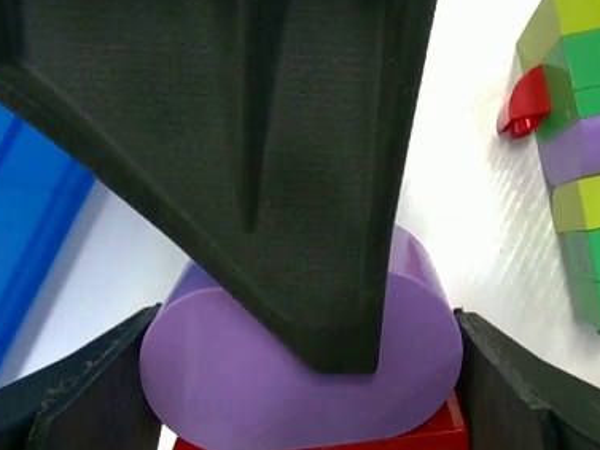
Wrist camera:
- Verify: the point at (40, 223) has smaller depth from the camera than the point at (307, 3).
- no
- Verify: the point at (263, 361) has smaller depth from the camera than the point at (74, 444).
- no
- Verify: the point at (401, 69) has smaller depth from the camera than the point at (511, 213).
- yes
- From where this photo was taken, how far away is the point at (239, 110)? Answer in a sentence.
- I'd estimate 91 mm.
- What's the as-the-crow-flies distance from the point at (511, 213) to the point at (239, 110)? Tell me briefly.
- Best guess: 206 mm.
